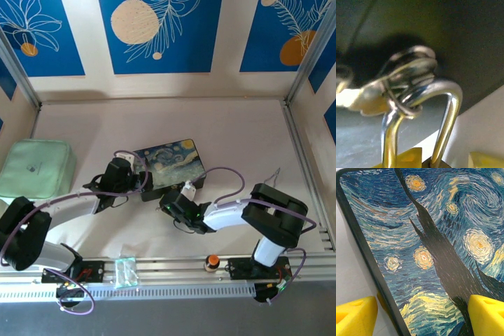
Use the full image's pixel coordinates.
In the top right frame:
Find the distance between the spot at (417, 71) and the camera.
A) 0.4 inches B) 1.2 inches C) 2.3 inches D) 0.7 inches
C)
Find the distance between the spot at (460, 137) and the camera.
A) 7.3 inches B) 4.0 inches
B)
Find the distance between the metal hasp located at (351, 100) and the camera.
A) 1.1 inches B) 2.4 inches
B)
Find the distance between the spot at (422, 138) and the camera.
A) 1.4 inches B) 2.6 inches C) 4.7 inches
C)
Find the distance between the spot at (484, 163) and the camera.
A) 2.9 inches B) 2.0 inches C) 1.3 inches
A)
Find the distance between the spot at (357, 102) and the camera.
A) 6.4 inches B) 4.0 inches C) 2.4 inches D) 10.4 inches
C)
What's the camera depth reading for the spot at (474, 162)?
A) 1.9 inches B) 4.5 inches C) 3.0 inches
C)
